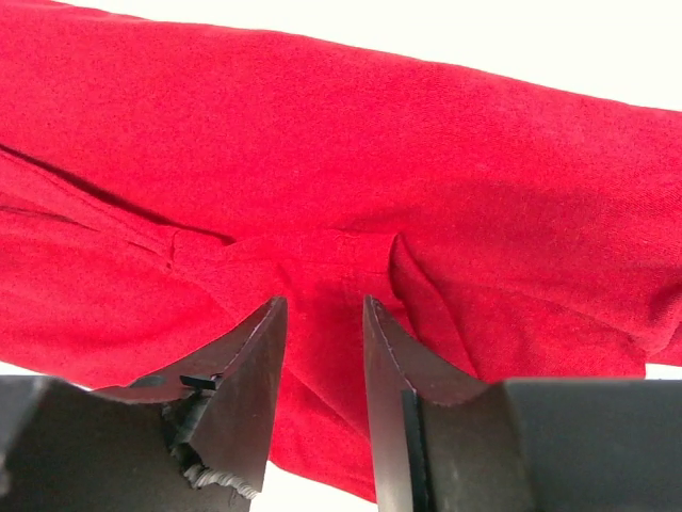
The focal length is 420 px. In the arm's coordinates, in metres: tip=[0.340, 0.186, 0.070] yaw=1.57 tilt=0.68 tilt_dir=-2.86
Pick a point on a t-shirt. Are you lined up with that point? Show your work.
T-shirt: at (197, 171)
Spot straight below the gripper: (342, 285)
Offset right in the image ≈ -0.073 m
Offset up in the image ≈ 0.047 m
Image right, in the arm's axes = (cos(yaw), sin(yaw)) = (cos(1.57), sin(1.57)) = (0.001, 1.000)
Image up, in the arm's axes = (-sin(yaw), cos(yaw)) = (-1.000, 0.001)
Move = offset right × image right + offset up × image up = -0.073 × (0.001, 1.000) + 0.047 × (-1.000, 0.001) = (-0.047, -0.073) m
New position = tip + move = (0.340, 0.186) + (-0.047, -0.073) = (0.293, 0.113) m
Length of the move = √((-0.047)² + (-0.073)²) = 0.087 m
Lined up (within 0.02 m)? 0.087 ≥ 0.02, so no
